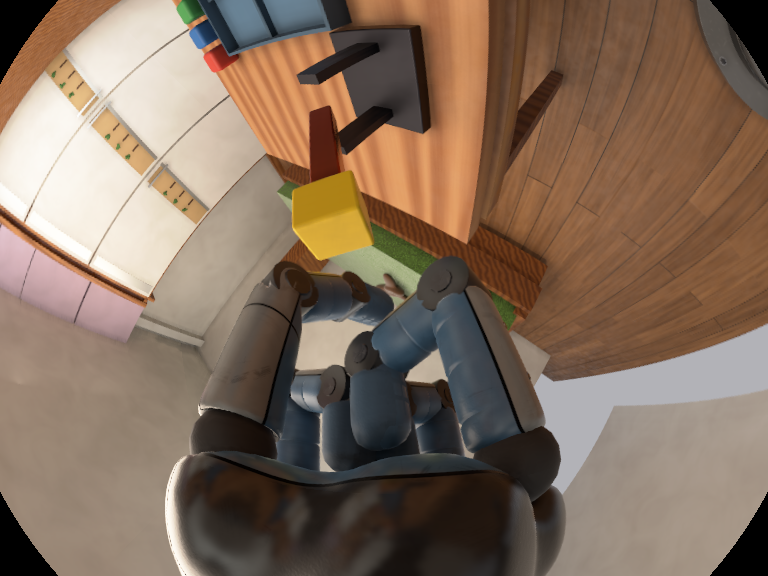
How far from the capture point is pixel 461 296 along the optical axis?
0.07m

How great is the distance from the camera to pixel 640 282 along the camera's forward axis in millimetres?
889

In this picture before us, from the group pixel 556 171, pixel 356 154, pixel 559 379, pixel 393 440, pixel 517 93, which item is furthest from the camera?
pixel 559 379

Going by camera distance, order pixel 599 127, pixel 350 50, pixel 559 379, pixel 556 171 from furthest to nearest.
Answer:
pixel 559 379
pixel 556 171
pixel 599 127
pixel 350 50

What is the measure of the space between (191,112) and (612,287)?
3198 millimetres

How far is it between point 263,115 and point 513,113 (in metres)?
0.49

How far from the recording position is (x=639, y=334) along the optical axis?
1114 mm

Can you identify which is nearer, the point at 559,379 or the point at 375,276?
the point at 375,276

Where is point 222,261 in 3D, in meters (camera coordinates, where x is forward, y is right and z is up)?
(3.037, -2.159, 0.354)

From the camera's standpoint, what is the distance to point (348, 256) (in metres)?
2.30

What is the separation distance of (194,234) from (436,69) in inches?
128.89

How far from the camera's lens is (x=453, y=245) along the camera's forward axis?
146.0 cm

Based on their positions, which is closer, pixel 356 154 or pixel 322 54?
pixel 322 54

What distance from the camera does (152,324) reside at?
2.34m

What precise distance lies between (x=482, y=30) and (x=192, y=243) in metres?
3.38

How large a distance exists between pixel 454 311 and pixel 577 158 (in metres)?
1.13

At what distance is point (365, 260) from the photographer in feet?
6.66

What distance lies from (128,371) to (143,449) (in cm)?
92.9

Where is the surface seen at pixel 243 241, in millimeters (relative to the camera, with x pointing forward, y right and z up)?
(3176, -1910, 632)

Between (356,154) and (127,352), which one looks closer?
(356,154)

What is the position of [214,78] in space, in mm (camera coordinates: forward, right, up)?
(1329, -1386, 1714)

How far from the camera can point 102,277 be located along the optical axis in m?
1.41

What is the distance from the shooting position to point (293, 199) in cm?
13.0
